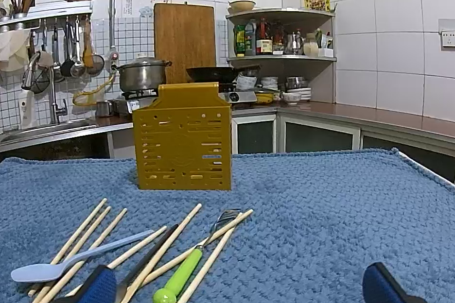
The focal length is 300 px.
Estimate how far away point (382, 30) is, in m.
1.511
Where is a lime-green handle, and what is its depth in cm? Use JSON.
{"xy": [165, 298], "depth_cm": 21.6}
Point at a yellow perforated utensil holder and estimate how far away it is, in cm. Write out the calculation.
Location: (183, 131)
Edge pixels: (134, 137), (230, 136)
Apparent size = sqrt((230 - 134)^2 + (137 - 136)^2) = 96 px
Actual size ≈ 15.1 cm
Distance from the camera = focal length * actual size / apparent size = 300 * 15.1 / 96 = 47.2 cm
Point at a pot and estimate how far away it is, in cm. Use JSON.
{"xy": [143, 74], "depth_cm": 135.4}
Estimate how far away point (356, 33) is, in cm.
166.8
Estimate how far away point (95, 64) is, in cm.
148.0
